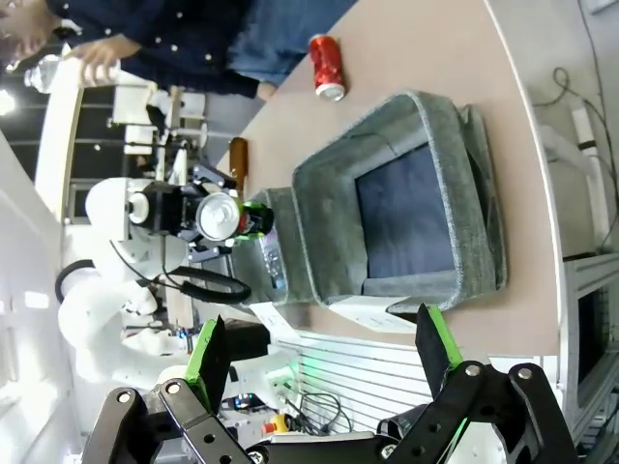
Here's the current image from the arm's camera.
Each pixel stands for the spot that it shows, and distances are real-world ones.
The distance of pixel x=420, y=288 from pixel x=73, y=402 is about five hundred eighty-five centimetres.
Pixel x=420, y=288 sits forty-three centimetres from the camera.
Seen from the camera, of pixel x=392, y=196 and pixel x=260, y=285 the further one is pixel x=260, y=285.
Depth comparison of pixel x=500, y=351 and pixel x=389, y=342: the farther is pixel x=389, y=342.
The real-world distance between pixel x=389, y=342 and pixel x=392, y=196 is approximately twenty-two centimetres.
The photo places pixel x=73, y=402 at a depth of four hundred twelve centimetres.
